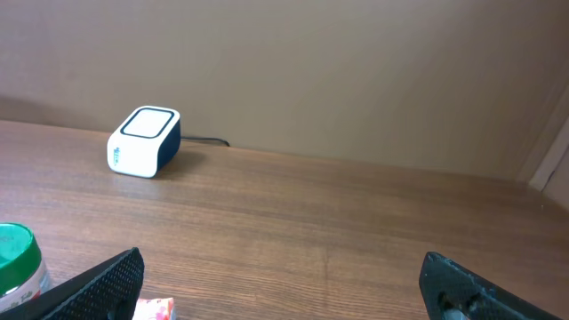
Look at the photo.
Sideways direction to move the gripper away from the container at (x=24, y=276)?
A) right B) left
A)
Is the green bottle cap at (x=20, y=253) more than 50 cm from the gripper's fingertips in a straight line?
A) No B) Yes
A)
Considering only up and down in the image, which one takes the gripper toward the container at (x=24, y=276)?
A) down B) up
A)
